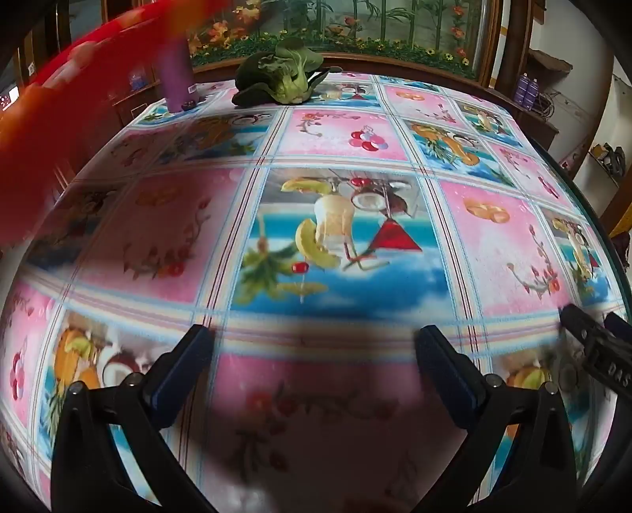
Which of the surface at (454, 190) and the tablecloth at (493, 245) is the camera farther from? The surface at (454, 190), by depth.
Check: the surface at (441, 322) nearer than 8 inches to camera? yes
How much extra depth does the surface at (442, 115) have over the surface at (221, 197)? Something like 4 inches.
